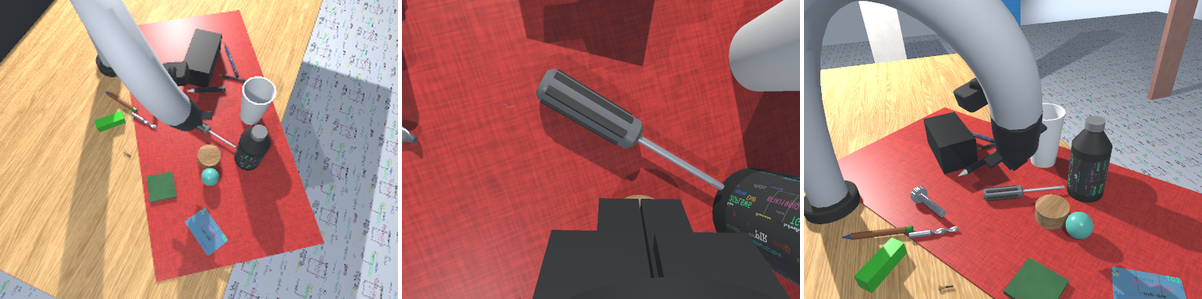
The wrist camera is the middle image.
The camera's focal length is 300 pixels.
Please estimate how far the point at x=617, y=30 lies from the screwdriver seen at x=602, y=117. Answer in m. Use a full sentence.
The real-world distance between the point at x=617, y=30 and the screwdriver seen at x=602, y=117 is approximately 0.063 m.
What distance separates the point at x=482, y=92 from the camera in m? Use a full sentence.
The distance between the lens and the point at x=482, y=92 is 0.182 m.
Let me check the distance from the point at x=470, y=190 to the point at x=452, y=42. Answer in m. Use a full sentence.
The distance separating the point at x=470, y=190 and the point at x=452, y=42 is roughly 0.088 m.
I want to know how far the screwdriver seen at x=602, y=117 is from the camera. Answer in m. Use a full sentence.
The image puts the screwdriver seen at x=602, y=117 at a depth of 0.178 m.
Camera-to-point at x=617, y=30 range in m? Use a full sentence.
The range from the camera to the point at x=617, y=30 is 0.198 m.
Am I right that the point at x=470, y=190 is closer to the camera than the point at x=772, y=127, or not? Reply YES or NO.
YES
